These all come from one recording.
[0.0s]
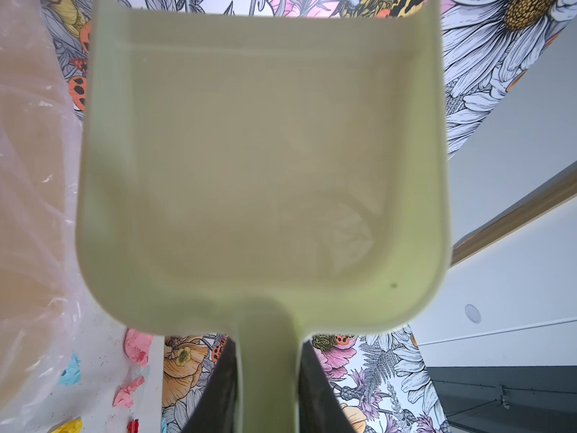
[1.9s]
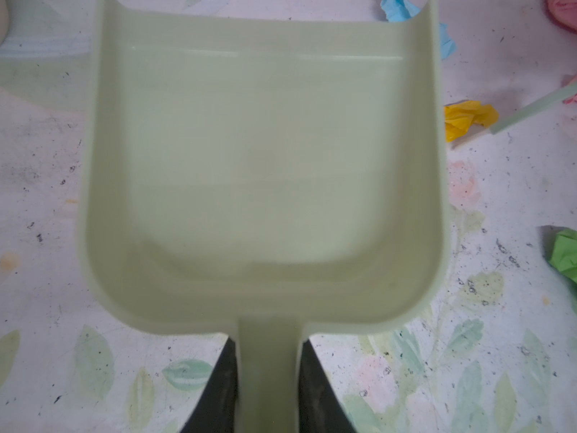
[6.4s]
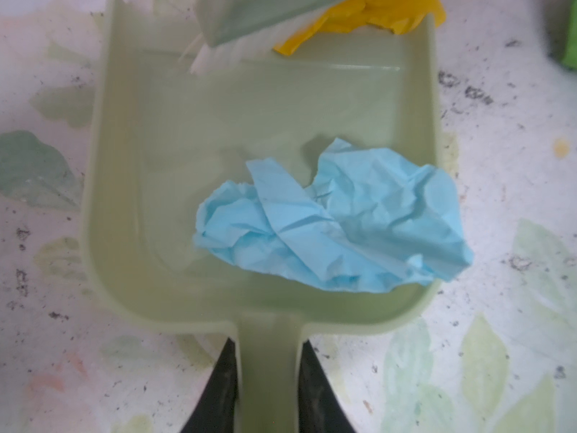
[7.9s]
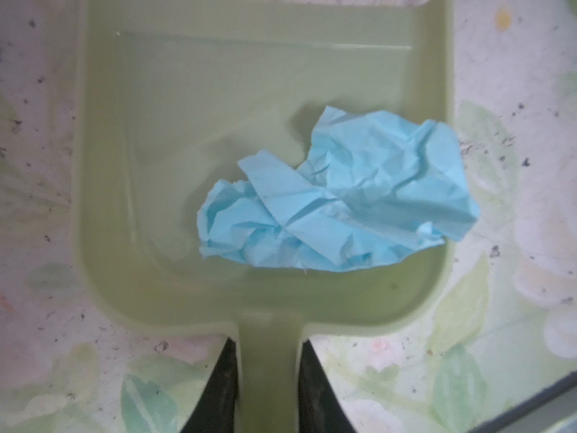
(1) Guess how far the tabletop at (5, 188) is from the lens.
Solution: approximately 8.9cm
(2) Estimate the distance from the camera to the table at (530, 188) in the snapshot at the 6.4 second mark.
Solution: approximately 12.0cm
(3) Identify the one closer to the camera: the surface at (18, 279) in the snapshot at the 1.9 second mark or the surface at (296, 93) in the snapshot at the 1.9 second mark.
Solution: the surface at (296, 93) in the snapshot at the 1.9 second mark
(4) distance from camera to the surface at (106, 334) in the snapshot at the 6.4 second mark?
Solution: approximately 10.9cm
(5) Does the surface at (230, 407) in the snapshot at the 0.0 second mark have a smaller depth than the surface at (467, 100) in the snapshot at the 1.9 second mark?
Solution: yes
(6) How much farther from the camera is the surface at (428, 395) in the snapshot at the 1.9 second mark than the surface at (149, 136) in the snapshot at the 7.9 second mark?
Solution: 12.3cm
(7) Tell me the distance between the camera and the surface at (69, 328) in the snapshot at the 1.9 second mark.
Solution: approximately 16.0cm
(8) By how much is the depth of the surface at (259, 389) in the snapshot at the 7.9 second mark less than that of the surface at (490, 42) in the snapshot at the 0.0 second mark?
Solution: 34.8cm
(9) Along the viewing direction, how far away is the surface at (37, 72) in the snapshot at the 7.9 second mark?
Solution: approximately 8.5cm
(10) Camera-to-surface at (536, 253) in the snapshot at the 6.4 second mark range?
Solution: approximately 12.1cm
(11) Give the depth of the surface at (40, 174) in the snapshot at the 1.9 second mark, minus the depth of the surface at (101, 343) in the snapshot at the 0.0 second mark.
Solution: -34.5cm
